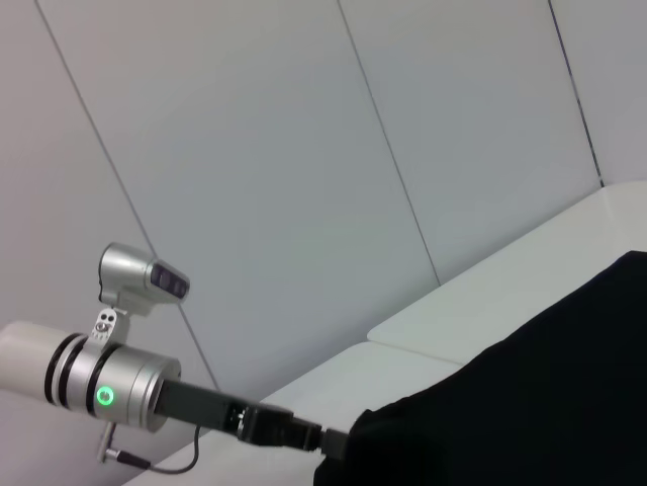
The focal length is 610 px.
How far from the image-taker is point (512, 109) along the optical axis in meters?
1.023

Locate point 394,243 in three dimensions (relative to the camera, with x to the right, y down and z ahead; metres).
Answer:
(0.102, -0.002, 0.956)

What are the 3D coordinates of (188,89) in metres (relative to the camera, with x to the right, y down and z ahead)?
(-0.182, -0.201, 0.796)

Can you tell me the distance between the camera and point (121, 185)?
772mm

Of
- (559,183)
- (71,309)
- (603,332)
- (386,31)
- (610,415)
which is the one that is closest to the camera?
(610,415)

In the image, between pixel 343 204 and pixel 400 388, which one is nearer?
pixel 400 388

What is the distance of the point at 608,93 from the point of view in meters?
1.031

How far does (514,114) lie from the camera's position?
1.026 m

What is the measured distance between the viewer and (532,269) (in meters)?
0.872

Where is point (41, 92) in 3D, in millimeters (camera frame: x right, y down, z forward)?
(-337, -178, 725)

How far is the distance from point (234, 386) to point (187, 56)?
446mm

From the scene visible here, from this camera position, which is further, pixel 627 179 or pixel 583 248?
pixel 627 179

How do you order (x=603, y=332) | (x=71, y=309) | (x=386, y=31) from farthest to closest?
(x=386, y=31) → (x=71, y=309) → (x=603, y=332)

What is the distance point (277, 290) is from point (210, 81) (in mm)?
298

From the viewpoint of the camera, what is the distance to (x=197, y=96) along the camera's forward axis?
80.2 cm

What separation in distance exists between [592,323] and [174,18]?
0.615 metres

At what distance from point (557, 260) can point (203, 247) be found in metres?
0.492

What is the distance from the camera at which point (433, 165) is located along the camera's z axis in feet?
3.186

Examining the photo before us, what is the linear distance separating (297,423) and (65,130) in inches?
18.78

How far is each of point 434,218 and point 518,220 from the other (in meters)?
0.169

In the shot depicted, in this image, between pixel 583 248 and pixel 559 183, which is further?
pixel 559 183

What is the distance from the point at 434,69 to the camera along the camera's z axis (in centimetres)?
95.2

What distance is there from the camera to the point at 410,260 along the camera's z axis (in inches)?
38.22
